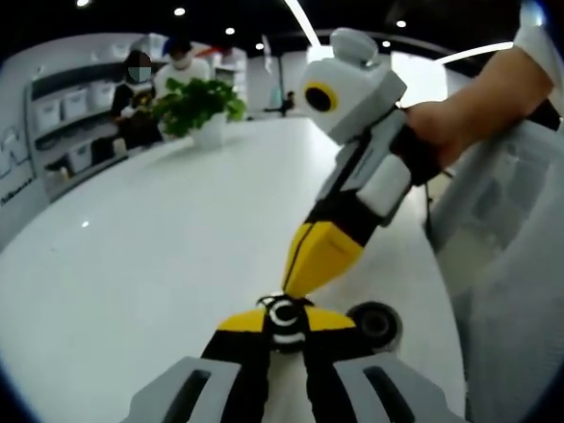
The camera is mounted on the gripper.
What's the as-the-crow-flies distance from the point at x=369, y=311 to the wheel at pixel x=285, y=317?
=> Approx. 5.6cm
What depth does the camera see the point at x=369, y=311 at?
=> Approx. 11.5cm
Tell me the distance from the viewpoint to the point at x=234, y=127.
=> Approx. 127.4cm
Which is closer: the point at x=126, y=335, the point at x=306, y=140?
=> The point at x=126, y=335
